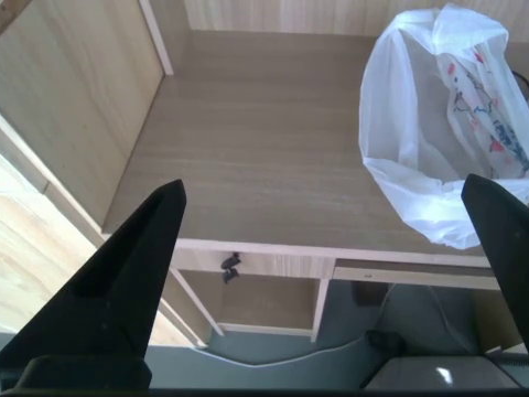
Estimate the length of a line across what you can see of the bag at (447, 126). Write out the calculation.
True size ~ 20.9 cm
Opposite edges: (361, 156), (525, 99)
Size in the image = sqrt((525 - 361)**2 + (156 - 99)**2) = 174 px
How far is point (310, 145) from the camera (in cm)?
54.9
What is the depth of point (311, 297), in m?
1.00
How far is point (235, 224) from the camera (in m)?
0.47
